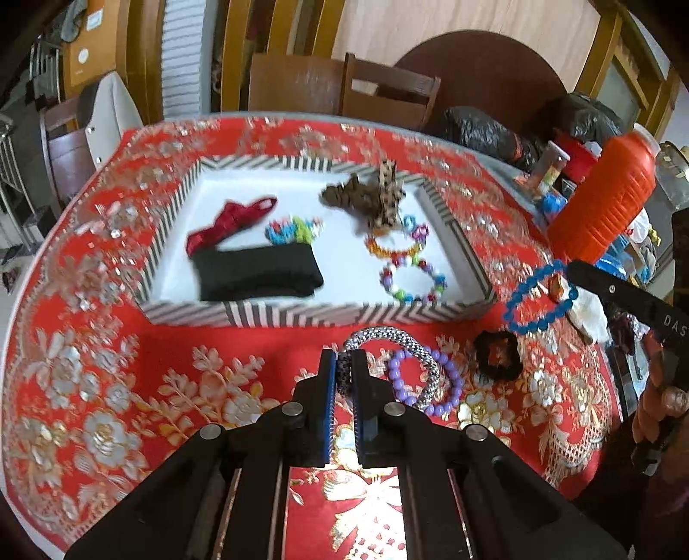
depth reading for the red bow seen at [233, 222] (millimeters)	243
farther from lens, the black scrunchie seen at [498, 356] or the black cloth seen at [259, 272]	black scrunchie
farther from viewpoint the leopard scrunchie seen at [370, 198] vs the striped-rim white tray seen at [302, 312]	leopard scrunchie
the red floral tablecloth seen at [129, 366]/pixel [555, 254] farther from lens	pixel [555, 254]
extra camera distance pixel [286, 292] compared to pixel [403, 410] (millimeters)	143
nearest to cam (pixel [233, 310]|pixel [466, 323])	pixel [233, 310]
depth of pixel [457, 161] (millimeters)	546
